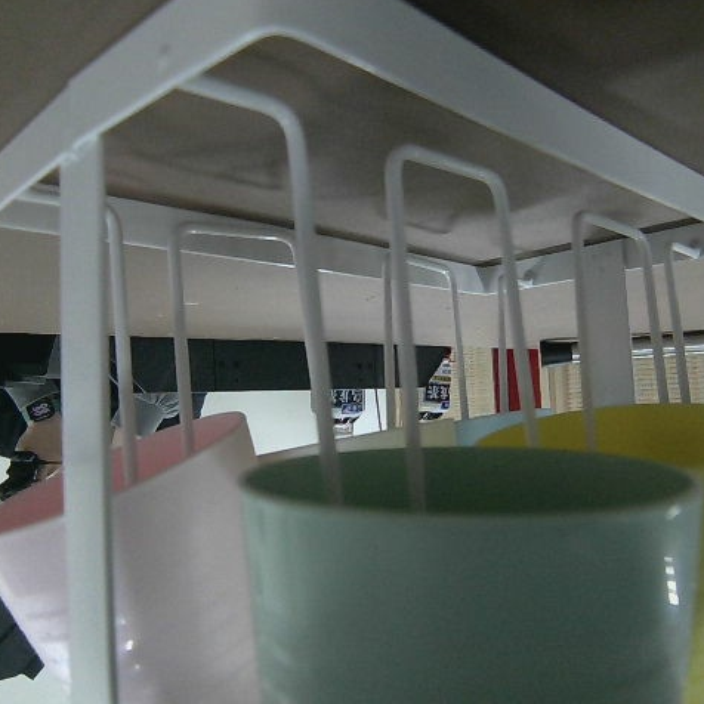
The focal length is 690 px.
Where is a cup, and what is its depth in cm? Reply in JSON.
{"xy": [537, 584], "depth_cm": 8.1}
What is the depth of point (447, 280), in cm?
29.5
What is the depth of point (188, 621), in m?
0.16
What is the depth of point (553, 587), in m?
0.08
